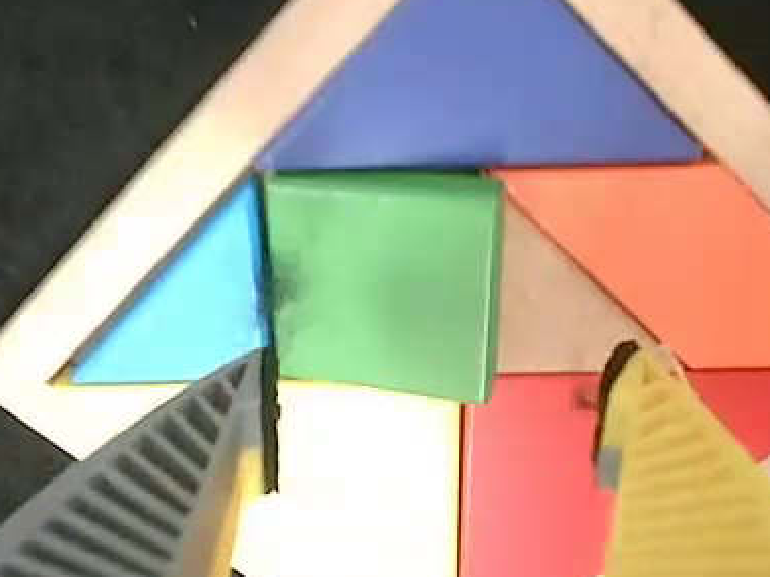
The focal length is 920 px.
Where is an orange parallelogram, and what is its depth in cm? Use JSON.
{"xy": [691, 259], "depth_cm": 14.0}
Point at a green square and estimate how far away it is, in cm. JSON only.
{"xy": [378, 283], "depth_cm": 13.9}
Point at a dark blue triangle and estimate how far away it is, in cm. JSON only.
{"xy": [490, 70], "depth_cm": 13.2}
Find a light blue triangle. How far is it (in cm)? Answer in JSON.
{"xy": [183, 313], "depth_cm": 15.2}
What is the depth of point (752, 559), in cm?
8.7
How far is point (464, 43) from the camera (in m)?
0.131
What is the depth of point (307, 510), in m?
0.167
